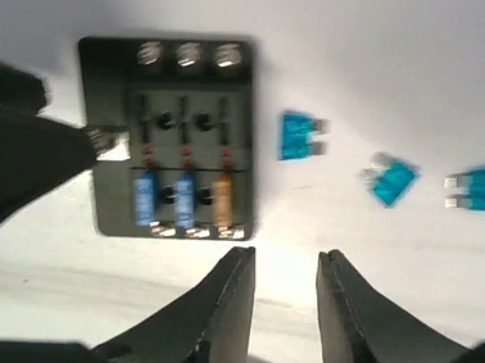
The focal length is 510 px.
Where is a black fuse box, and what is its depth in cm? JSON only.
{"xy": [170, 101], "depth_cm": 18.6}
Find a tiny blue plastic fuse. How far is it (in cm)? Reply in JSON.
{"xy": [184, 189], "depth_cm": 20.1}
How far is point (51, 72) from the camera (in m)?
0.201
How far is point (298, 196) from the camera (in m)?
0.220
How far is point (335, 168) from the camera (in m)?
0.215
